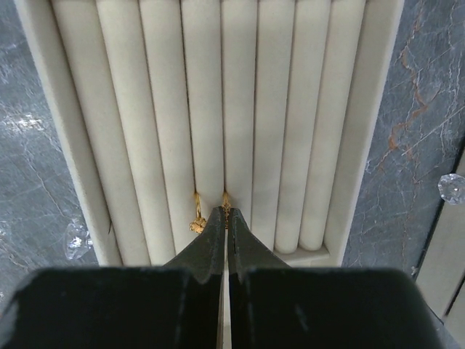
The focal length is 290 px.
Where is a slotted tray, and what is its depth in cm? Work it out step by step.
Location: (320, 109)
Endpoints: (58, 133), (372, 133)
Span in the image = 372 - 58 = 314 px
True span ~ 13.5 cm
Distance from the camera = focal length * true span / span in the image = 290 * 13.5 / 314 = 12.5 cm
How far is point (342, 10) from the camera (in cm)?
11.5
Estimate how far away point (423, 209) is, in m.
0.204
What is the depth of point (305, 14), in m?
0.113
